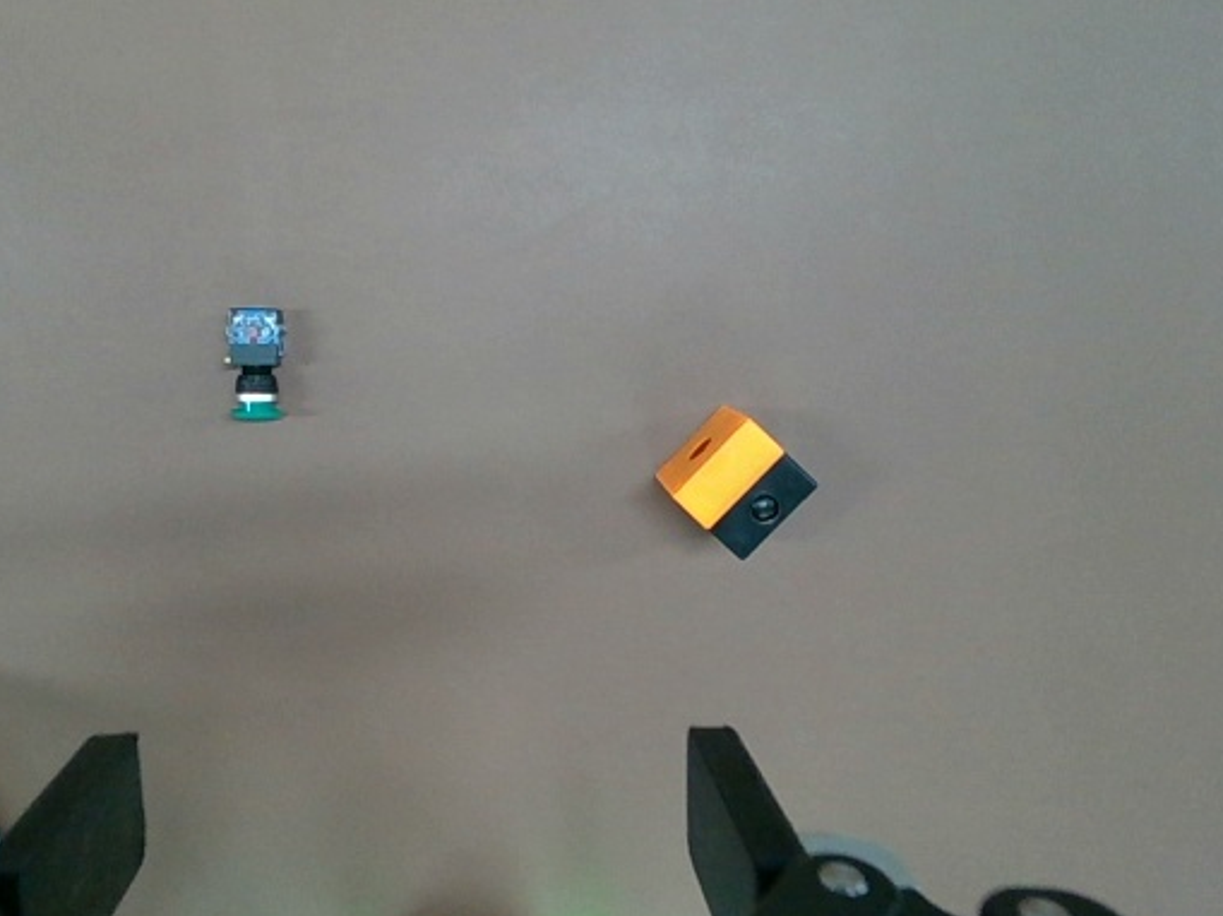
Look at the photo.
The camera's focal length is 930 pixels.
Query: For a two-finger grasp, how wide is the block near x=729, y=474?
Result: 8.5cm or so.
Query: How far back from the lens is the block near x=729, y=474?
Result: The block near x=729, y=474 sits about 60.1cm away.
